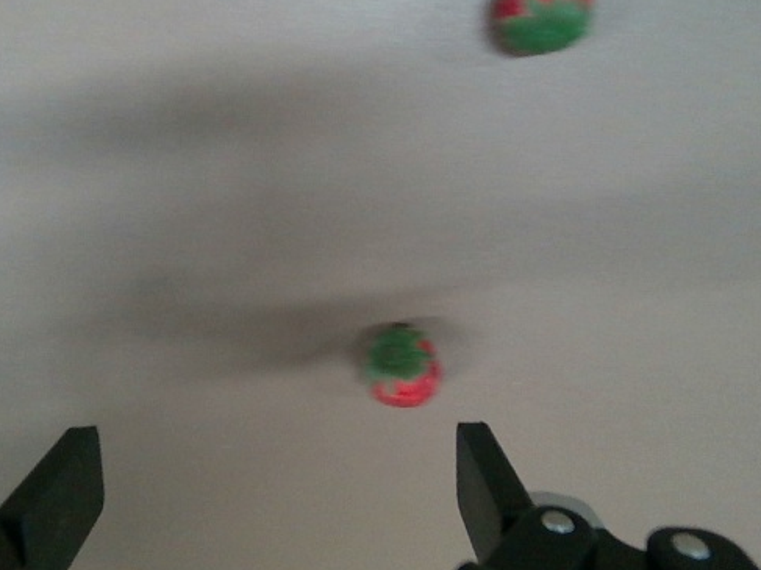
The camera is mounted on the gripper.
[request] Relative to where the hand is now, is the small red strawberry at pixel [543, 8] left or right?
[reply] It's right for the small red strawberry at pixel [543, 8].
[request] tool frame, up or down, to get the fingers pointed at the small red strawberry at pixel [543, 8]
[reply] To aim directly at the small red strawberry at pixel [543, 8], the end effector must shift, in its own frame, up.
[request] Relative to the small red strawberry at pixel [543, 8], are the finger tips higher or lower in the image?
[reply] In the image, the finger tips appear lower than the small red strawberry at pixel [543, 8].
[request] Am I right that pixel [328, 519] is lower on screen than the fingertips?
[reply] Yes.
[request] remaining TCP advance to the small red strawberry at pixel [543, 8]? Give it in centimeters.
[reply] The small red strawberry at pixel [543, 8]: 4.6 centimeters.
